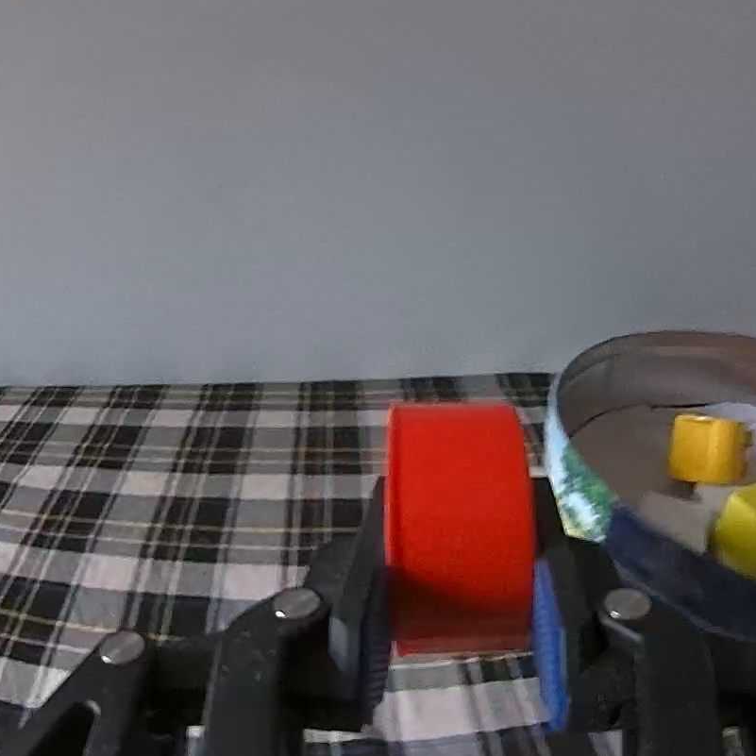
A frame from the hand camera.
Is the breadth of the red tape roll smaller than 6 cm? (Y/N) Y
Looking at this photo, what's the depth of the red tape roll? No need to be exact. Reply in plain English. Around 9 cm.
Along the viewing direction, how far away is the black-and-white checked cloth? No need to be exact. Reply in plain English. Around 22 cm.
